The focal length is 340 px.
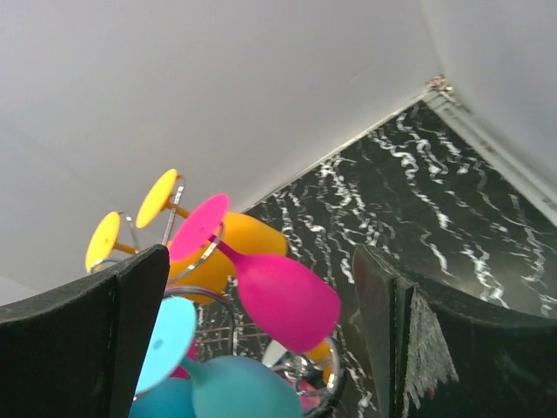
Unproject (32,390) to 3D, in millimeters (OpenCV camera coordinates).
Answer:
(-47, 34, 65)

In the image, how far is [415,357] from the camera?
87 millimetres

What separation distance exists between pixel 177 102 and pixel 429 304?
70.7 cm

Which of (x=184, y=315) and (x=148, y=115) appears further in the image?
(x=148, y=115)

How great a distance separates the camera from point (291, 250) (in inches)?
27.55

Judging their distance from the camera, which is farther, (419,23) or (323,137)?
(323,137)

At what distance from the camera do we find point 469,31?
19.42 inches

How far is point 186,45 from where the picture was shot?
0.630m

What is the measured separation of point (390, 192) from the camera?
636 millimetres

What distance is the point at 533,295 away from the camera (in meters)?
0.419

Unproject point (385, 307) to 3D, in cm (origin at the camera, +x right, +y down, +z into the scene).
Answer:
(3.4, 3.0, 10.8)

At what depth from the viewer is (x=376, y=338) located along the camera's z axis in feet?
0.384

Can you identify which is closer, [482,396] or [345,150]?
[482,396]

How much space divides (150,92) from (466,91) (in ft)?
1.998

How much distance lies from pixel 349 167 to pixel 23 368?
71.7 cm

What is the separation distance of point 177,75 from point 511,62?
55.0 cm

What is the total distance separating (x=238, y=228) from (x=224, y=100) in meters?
0.389

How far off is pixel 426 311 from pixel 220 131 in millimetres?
721

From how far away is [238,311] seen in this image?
0.687m

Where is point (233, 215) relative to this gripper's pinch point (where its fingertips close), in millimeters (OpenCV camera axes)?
(-49, -13, 281)

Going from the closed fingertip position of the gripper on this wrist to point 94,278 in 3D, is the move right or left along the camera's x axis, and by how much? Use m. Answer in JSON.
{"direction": "left", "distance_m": 0.046}

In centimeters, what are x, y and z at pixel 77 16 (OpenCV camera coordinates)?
(-34.2, -33.1, 57.5)

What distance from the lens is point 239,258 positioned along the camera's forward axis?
33.1cm

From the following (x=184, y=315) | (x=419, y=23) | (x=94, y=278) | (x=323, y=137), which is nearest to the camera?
(x=94, y=278)

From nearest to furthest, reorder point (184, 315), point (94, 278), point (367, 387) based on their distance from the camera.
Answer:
point (94, 278) < point (184, 315) < point (367, 387)

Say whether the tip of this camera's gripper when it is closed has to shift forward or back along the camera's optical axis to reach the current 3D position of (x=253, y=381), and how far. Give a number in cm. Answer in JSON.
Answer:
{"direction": "forward", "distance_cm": 14.8}

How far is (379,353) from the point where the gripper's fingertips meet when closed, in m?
0.063
